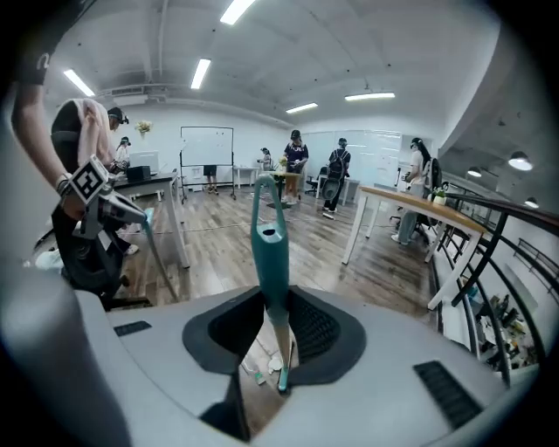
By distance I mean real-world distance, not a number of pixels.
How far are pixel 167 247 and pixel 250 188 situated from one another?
3.88 m

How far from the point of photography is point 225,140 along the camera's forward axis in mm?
2716

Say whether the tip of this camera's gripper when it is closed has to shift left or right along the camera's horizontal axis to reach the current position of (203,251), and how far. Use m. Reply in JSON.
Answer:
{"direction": "left", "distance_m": 0.777}

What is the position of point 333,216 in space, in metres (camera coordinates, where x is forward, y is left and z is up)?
(2.524, -1.091, 0.115)

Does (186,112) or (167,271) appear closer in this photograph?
(167,271)

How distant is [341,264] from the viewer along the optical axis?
1.20 meters

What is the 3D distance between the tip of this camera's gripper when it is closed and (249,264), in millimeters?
1113

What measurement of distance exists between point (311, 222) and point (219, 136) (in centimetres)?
280.3

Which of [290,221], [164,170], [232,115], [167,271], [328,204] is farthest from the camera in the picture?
[232,115]

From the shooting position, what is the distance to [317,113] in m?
4.13

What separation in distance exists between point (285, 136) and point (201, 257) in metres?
6.01

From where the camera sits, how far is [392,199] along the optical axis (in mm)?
762

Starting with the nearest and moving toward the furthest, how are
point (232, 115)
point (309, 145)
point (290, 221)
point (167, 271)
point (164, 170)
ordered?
point (167, 271) → point (290, 221) → point (164, 170) → point (232, 115) → point (309, 145)

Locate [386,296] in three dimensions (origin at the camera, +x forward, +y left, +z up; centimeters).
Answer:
(80.9, -87.7, -60.9)

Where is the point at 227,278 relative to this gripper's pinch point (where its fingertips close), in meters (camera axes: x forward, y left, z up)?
(0.855, 0.400, -0.395)

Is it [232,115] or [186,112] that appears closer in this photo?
[186,112]

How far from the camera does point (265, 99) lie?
370.0cm

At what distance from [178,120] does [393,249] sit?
5987 millimetres

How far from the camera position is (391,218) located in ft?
8.95

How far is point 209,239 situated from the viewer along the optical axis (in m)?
1.45

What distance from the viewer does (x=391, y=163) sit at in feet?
9.56

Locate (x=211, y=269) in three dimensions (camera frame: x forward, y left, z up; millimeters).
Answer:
(1027, 576, -410)

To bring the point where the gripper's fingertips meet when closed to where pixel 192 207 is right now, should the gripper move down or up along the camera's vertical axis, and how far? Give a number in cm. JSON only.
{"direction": "up", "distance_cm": 35.5}

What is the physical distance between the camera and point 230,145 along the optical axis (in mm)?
2808

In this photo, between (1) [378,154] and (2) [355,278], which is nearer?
(2) [355,278]

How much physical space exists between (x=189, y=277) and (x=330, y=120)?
5703 mm

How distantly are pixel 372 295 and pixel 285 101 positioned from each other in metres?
6.21
